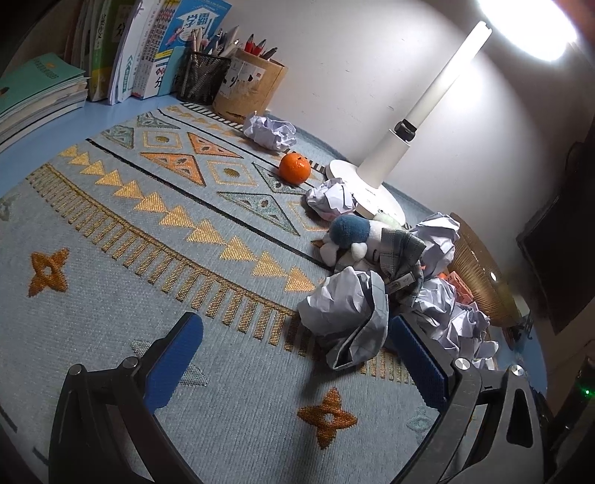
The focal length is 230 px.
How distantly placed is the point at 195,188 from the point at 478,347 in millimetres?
297

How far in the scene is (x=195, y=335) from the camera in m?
0.095

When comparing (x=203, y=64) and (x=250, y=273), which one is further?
(x=203, y=64)

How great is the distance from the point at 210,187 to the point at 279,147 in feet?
0.451

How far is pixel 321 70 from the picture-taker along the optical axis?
31.7 cm

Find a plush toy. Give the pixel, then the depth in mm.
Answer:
(357, 238), 187 mm

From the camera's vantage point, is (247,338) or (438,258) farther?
(438,258)

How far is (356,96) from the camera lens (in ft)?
1.106

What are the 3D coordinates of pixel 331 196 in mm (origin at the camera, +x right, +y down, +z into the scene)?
(37, -53, 228)

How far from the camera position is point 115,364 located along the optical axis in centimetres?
7.8

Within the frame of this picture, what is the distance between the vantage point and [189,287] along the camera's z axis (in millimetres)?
130

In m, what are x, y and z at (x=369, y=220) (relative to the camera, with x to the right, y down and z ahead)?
(0.066, -0.025, 0.196)

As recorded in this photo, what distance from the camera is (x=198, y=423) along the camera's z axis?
0.268 ft

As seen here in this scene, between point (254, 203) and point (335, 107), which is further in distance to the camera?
point (335, 107)

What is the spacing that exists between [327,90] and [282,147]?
173mm

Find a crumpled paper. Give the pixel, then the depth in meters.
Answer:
[346,317], 0.125 meters

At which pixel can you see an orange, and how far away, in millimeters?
(295, 168), 252 millimeters

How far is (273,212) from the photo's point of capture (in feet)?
0.717

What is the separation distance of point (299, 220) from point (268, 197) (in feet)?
0.132

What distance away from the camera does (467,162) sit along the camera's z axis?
13.96 inches
